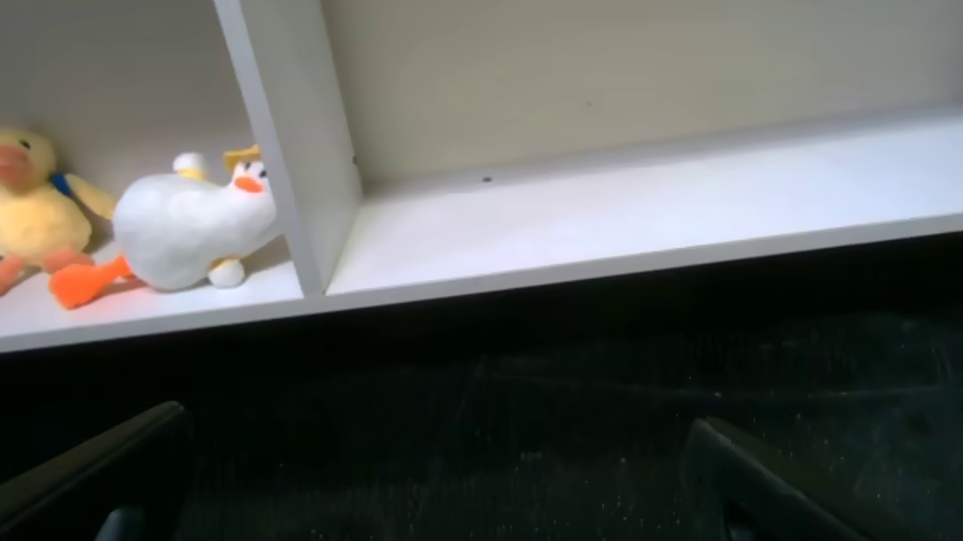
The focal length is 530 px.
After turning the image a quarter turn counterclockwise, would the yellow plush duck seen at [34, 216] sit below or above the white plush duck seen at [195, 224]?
below
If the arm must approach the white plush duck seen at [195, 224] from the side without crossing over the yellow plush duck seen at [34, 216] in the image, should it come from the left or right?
right
